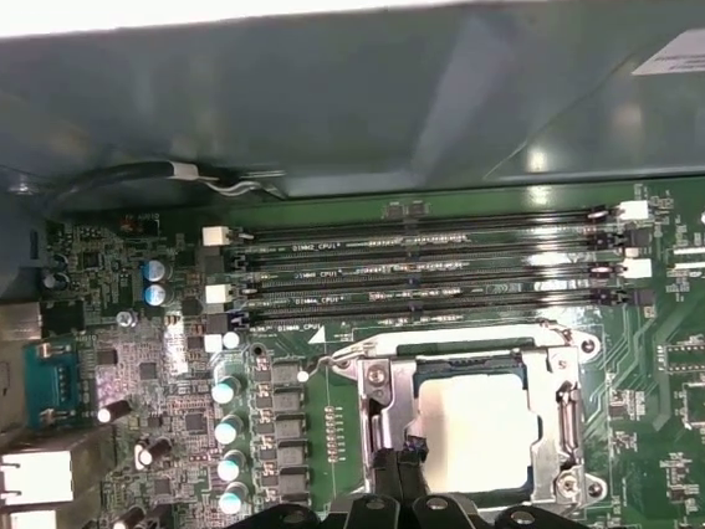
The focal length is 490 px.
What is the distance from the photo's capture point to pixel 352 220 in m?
0.19

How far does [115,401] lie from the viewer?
188 mm

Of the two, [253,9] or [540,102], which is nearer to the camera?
[253,9]

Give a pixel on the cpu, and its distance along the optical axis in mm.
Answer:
(474, 437), 179 mm

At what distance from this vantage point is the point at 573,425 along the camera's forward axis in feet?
0.59

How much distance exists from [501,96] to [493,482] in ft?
0.47

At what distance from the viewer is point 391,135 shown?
0.13 meters

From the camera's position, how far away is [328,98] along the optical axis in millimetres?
99

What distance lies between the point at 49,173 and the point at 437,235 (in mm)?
127

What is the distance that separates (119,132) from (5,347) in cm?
10.6

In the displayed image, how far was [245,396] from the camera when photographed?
191 millimetres

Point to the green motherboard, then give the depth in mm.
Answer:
[158, 385], 192 mm

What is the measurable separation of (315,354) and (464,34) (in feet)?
0.46

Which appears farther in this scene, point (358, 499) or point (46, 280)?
point (46, 280)

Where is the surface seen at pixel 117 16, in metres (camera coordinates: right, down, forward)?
(-0.032, -0.034, 0.069)

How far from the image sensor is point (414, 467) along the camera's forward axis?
0.447 feet

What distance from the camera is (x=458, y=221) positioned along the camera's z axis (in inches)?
7.41

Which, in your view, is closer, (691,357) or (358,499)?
(358,499)

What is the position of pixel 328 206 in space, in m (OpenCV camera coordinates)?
(-0.009, -0.022, 0.191)
